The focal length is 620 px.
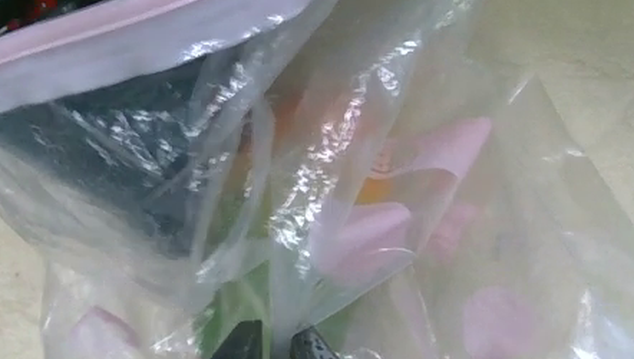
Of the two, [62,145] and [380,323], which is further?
[380,323]

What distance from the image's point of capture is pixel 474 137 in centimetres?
25.6

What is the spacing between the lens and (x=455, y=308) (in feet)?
0.84

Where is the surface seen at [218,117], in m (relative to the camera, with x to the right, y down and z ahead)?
(-0.024, -0.015, 0.151)

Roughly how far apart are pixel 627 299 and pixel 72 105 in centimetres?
22.1

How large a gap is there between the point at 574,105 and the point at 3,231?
0.25 meters

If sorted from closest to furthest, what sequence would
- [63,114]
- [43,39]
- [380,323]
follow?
[43,39] → [63,114] → [380,323]

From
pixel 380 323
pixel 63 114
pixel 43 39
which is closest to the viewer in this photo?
pixel 43 39

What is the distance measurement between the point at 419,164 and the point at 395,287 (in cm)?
5.1

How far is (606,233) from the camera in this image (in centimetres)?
25.7

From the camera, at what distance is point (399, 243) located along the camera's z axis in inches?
9.50

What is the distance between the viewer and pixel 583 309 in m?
0.25

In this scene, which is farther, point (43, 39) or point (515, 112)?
point (515, 112)

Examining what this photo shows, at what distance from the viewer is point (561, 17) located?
0.26m

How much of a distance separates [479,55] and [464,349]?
0.12 metres

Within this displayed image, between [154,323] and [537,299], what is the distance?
0.504 feet

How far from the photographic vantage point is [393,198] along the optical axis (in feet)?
0.82

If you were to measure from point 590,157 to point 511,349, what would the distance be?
3.32 inches

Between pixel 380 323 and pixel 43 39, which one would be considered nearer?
pixel 43 39

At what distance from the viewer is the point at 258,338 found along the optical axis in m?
0.12

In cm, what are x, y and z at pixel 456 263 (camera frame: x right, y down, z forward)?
(5.7, 3.4, 25.8)

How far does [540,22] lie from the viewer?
0.26 meters

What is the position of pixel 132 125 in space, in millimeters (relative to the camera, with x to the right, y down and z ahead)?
(-46, -13, 154)
